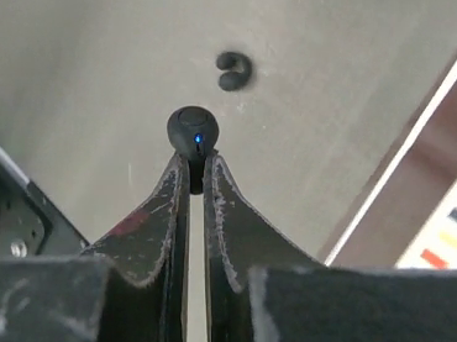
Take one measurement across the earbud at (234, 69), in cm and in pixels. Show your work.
Real size ≈ 2.6 cm
Edge pixels: (234, 52), (234, 90)
Size in the image = 90 - 52 = 38 px
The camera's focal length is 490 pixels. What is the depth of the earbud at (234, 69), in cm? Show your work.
Depth = focal length × real size / size in the image = 490 × 2.6 / 38 = 33.5 cm
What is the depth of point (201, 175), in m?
0.13
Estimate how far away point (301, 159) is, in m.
0.30
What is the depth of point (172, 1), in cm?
35.9
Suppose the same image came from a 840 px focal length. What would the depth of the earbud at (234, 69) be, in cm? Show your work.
Depth = focal length × real size / size in the image = 840 × 2.6 / 38 = 57.5 cm
